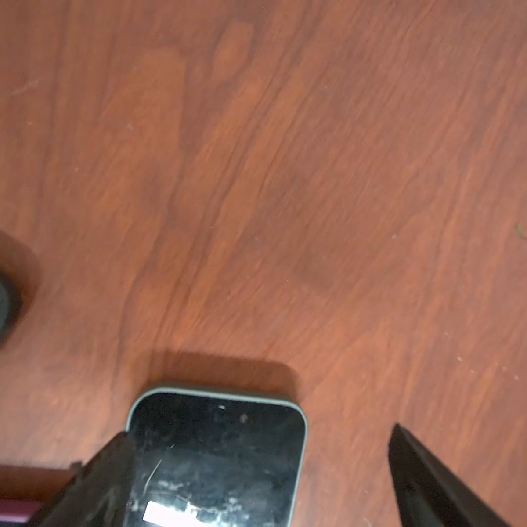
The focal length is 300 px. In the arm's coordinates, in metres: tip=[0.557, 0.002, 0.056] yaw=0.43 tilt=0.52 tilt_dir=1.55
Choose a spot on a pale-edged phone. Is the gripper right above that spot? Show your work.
Pale-edged phone: pixel (217, 456)
Where the gripper would land: (246, 397)
Offset right in the picture: about -0.012 m
Offset up in the picture: about -0.022 m
Picture right, in the arm's axes = (cos(yaw), sin(yaw)) = (cos(0.43), sin(0.43)) = (0.909, 0.417)
Picture up, in the arm's axes = (-sin(yaw), cos(yaw)) = (-0.417, 0.909)
Move = offset right * picture right + offset up * picture up = -0.012 * (0.909, 0.417) + (-0.022) * (-0.417, 0.909) = (-0.002, -0.025) m
Target = tip + move = (0.557, 0.002) + (-0.002, -0.025) = (0.555, -0.023) m
Length of the move = sqrt((-0.002)^2 + (-0.025)^2) = 0.025 m
Lined up (within 0.02 m)? 0.025 >= 0.02, so no
